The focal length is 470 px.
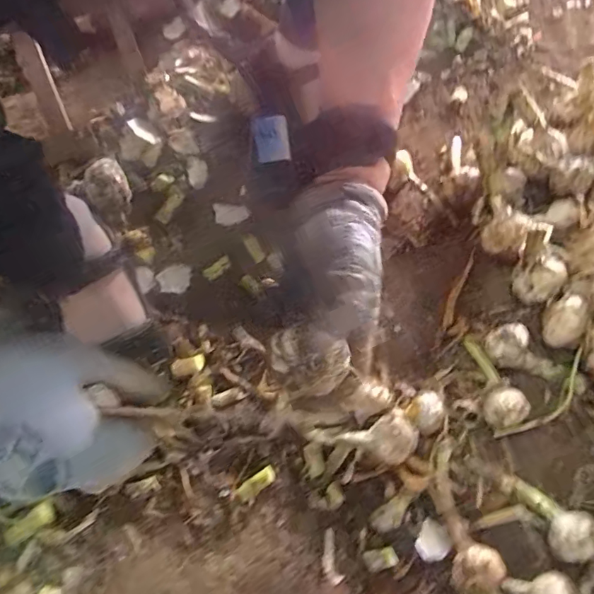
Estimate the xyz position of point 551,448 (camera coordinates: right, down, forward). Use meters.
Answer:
(0.221, 0.131, 0.399)

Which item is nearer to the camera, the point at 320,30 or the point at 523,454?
the point at 320,30

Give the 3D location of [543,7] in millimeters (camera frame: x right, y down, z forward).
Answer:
(334, -393, 635)

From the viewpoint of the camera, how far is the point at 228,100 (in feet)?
1.881

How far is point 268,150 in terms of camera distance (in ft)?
0.974

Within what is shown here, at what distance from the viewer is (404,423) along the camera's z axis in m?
0.388

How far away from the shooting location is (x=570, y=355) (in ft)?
1.397

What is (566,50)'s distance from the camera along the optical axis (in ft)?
1.938

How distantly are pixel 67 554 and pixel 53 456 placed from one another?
0.244 m

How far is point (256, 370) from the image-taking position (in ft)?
1.466

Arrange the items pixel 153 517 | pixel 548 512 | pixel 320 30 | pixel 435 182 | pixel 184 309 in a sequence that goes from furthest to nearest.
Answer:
pixel 435 182 > pixel 184 309 > pixel 153 517 > pixel 548 512 > pixel 320 30

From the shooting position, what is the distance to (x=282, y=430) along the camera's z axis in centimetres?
41.8

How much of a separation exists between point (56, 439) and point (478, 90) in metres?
0.591

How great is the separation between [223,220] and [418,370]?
0.263 m

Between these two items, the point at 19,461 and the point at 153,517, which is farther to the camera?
the point at 153,517

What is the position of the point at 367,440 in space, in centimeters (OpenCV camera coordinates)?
(5.9, 12.0, 39.0)

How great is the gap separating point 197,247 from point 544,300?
0.352m

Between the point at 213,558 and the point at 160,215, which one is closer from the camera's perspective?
the point at 213,558

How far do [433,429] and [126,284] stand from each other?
0.304 m

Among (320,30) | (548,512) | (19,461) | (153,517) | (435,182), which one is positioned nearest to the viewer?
(19,461)

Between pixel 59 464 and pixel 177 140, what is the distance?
0.409 metres

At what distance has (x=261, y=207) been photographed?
0.526 m

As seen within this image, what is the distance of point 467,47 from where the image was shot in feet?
2.007
